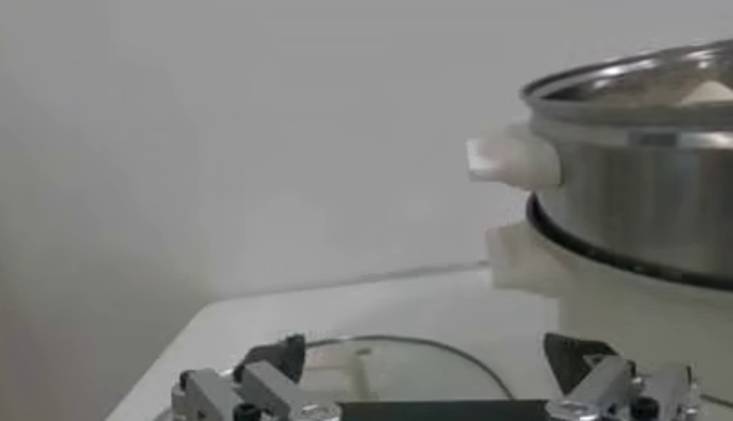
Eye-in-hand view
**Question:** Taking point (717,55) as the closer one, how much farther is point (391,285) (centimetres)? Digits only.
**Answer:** 24.9

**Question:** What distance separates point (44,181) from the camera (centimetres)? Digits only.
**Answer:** 72.5

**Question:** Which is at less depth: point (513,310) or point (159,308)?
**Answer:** point (513,310)

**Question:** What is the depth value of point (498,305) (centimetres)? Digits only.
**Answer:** 58.2

